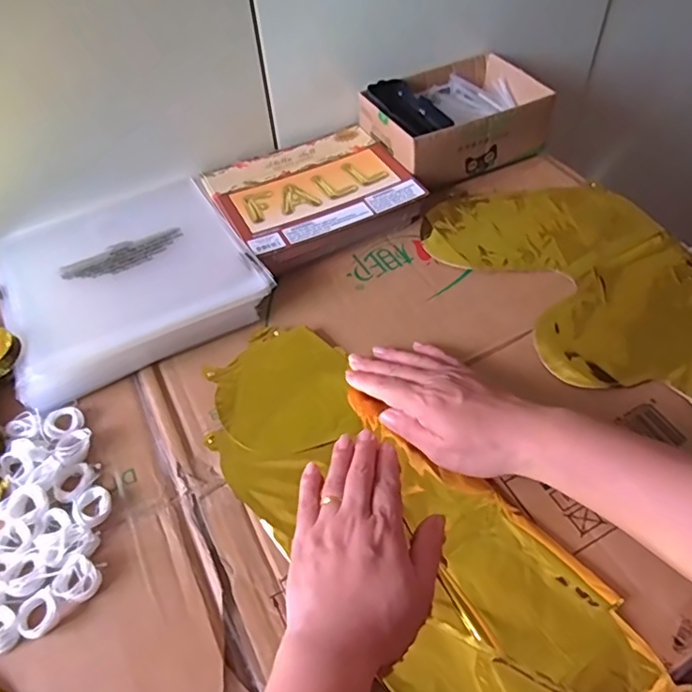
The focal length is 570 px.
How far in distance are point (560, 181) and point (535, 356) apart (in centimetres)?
27.6

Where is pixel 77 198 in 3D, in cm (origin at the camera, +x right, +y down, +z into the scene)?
(-32.6, -17.9, 69.3)

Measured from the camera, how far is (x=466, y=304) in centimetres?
53.1

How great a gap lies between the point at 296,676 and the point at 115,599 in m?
0.15

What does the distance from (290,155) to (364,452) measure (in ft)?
1.28

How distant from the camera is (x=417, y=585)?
0.35 metres

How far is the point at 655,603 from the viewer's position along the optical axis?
368 millimetres

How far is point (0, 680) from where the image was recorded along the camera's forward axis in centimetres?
35.2

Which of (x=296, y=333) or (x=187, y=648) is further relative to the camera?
(x=296, y=333)

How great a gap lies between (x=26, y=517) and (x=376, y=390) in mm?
271

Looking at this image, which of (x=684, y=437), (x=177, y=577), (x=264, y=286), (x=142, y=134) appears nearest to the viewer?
(x=177, y=577)

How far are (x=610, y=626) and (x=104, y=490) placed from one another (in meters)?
0.36

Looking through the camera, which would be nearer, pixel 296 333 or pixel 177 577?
pixel 177 577

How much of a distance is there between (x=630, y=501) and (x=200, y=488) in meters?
0.29

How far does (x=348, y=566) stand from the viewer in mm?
345

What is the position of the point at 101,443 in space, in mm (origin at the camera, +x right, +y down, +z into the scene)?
(-197, 78, 460)

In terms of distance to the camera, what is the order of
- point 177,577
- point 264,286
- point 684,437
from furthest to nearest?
point 264,286
point 684,437
point 177,577

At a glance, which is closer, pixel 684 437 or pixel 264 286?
pixel 684 437

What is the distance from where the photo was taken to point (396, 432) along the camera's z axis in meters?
0.44

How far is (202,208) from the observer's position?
0.60 m

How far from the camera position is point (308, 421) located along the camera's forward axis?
0.46 meters

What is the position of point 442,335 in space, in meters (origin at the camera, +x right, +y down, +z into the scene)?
(0.086, -0.010, 0.512)

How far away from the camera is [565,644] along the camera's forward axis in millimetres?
352
